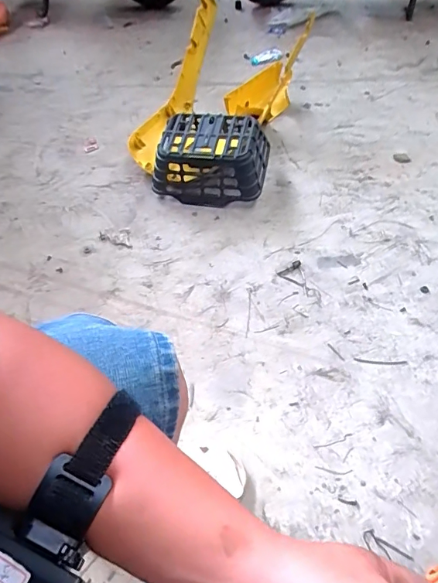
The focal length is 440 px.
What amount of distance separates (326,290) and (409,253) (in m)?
0.247

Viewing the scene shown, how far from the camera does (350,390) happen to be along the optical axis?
0.874m

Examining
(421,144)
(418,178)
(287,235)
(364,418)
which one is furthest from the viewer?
(421,144)

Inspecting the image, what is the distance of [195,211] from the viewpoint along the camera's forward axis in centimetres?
122.8

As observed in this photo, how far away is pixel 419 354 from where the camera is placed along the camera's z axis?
0.922 metres

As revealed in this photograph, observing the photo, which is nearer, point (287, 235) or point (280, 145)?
point (287, 235)

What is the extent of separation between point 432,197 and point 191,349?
0.815 meters

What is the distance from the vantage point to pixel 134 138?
1.322 metres

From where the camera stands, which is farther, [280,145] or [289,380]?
[280,145]

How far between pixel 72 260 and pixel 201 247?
0.332 metres

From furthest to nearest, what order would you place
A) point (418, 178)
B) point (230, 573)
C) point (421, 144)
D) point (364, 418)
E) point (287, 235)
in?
point (421, 144) → point (418, 178) → point (287, 235) → point (364, 418) → point (230, 573)

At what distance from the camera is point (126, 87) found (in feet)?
5.639

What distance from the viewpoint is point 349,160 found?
136.5cm

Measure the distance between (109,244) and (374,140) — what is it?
2.991 feet

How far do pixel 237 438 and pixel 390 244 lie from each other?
641 mm

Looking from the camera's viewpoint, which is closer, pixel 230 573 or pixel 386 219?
pixel 230 573

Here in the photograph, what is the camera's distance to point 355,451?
799 millimetres

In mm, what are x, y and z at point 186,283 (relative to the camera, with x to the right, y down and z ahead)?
(-79, -20, 1071)

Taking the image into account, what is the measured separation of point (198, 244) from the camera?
1156 mm

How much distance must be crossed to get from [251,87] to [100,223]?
0.787 metres

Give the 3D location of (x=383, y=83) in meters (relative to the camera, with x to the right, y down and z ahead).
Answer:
(0.613, -0.774, 1.654)

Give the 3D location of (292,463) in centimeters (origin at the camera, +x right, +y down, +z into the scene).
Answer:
(13.4, 31.3, 79.2)

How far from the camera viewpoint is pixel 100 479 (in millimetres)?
245
